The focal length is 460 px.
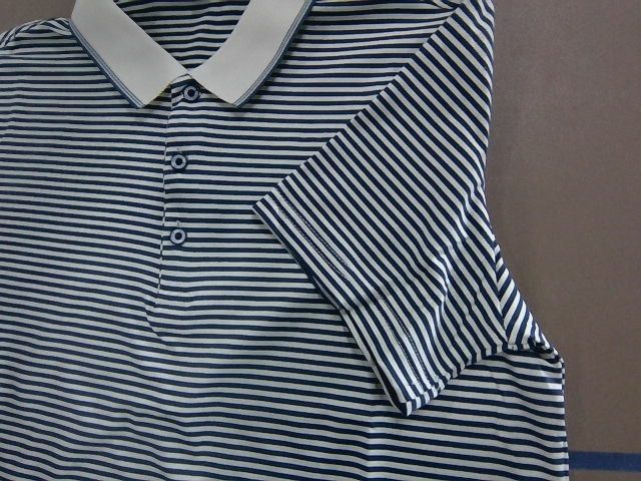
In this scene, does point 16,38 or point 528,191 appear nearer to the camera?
point 528,191

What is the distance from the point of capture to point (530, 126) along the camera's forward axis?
283 millimetres

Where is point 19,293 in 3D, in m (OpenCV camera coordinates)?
(-0.213, 0.038, 0.325)

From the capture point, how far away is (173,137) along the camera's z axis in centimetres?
31.2

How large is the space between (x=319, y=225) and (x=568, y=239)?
14.7 centimetres

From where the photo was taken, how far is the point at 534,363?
25.6 cm

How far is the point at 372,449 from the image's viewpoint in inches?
10.67

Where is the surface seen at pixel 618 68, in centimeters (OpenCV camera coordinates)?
(17.8, -10.2, 27.7)

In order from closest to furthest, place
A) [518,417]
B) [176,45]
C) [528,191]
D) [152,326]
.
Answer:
[518,417], [528,191], [152,326], [176,45]

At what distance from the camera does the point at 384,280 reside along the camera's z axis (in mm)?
280

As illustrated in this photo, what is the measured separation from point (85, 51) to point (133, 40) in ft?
0.12

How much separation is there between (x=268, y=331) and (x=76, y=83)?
23.2 centimetres

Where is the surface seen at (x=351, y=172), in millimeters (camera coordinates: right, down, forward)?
(18, -42, 293)

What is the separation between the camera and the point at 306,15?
0.31 meters

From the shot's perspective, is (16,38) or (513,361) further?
(16,38)

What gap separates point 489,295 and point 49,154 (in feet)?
1.04

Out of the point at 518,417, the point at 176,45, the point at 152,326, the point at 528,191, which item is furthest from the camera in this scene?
the point at 176,45

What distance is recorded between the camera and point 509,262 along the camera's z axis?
0.904 feet

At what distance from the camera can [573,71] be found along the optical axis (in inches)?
11.09

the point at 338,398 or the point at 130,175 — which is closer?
the point at 338,398

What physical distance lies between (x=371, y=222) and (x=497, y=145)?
9.1 centimetres

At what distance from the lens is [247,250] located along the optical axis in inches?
11.92

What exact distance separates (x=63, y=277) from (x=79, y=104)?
0.13 metres
